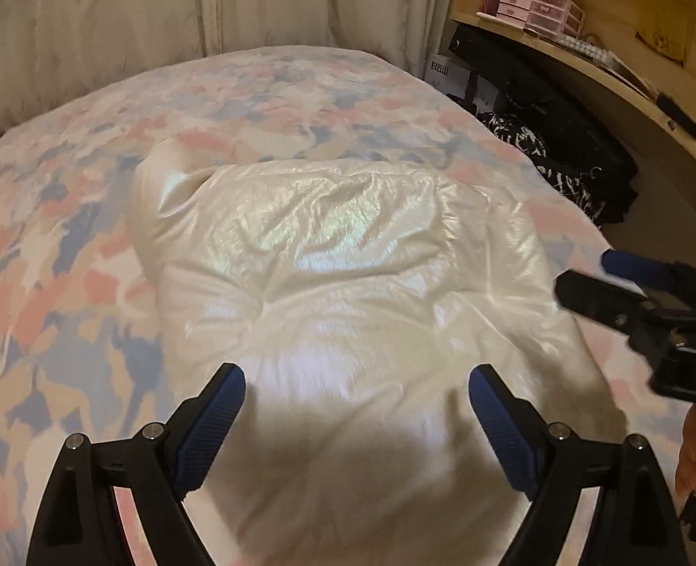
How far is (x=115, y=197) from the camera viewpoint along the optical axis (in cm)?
36.2

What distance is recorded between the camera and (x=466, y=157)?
20.61 inches

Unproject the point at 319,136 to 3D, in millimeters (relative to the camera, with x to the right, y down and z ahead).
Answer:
(-51, -252, 496)

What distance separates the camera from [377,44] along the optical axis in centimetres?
107.8

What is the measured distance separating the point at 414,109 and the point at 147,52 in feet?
3.732

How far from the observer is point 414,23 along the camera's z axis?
983 mm

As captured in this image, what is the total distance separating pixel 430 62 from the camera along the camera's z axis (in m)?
1.153

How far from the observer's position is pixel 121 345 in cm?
24.2

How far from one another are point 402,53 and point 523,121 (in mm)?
648

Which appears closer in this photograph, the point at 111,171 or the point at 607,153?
the point at 111,171

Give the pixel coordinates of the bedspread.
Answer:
[62,272]

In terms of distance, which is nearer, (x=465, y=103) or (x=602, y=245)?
(x=602, y=245)

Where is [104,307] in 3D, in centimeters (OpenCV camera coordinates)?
(-26.5, 2.7, 26.1)

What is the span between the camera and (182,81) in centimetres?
66.8

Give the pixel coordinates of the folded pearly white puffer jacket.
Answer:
(356, 272)

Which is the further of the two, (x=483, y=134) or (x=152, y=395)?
(x=483, y=134)

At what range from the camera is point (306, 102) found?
1.924 ft

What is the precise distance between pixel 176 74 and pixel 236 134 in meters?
0.586

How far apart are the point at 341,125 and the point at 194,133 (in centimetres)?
27.8
